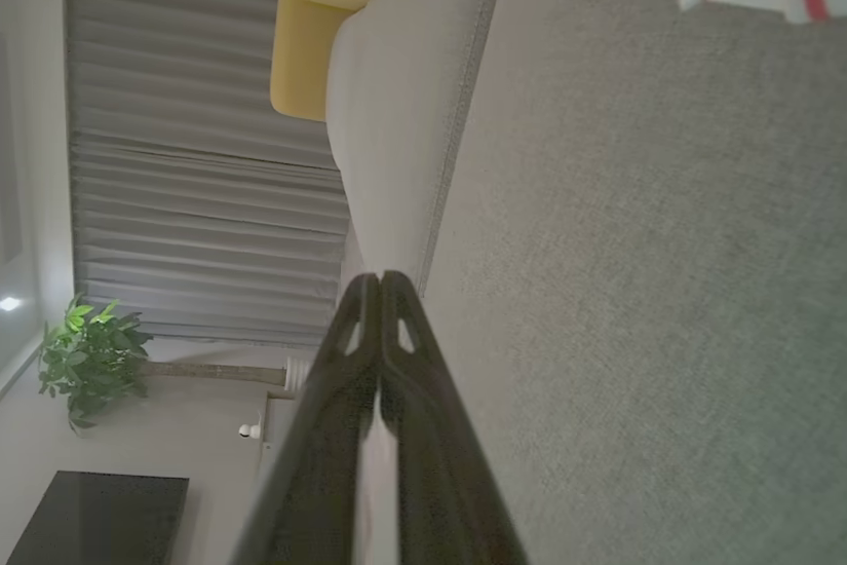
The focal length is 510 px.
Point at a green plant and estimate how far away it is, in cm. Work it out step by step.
Position in the image: (92, 354)
Edges: (87, 427), (100, 307)
Apparent size = √((100 − 87)² + (427 − 307)²) = 121 px
Actual size ≈ 75.4 cm
Depth = focal length × actual size ÷ apparent size = 510 × 75.4 ÷ 121 = 317.8 cm
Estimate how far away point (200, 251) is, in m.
3.827
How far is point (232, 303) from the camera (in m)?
4.034
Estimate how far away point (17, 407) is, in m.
3.154
